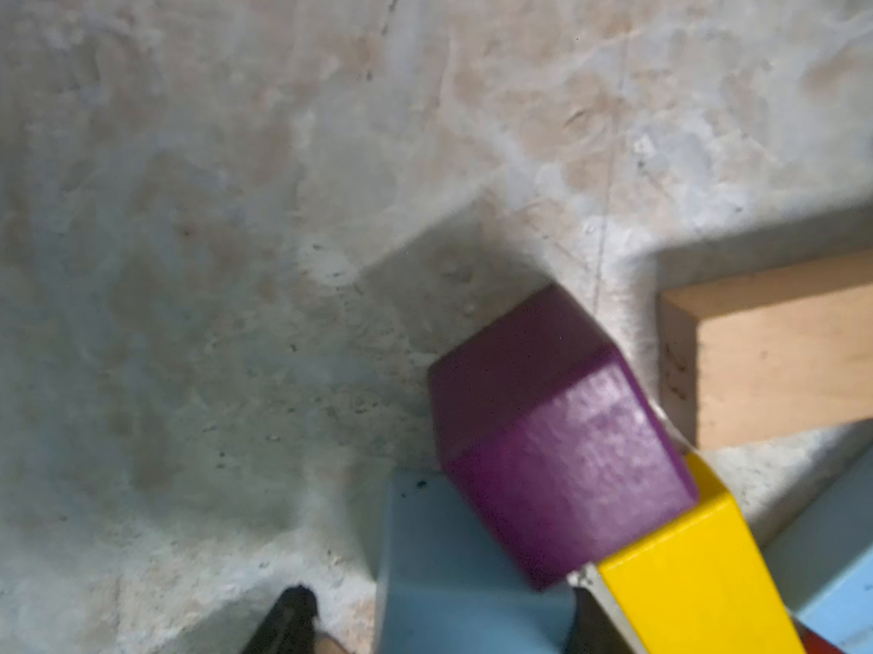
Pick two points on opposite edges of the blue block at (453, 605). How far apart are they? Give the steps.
True size ≈ 3.2 cm
Edges: (377, 601), (576, 614)
Apparent size = sqrt((576 - 377)^2 + (614 - 601)^2) = 199 px
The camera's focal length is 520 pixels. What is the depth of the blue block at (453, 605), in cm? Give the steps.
Depth = focal length * true size / apparent size = 520 * 3.2 / 199 = 8.4 cm
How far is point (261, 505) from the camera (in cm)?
10.9
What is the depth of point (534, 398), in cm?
7.3
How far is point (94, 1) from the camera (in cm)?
7.8
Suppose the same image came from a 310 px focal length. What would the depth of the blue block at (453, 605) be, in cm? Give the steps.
Depth = focal length * true size / apparent size = 310 * 3.2 / 199 = 5.0 cm
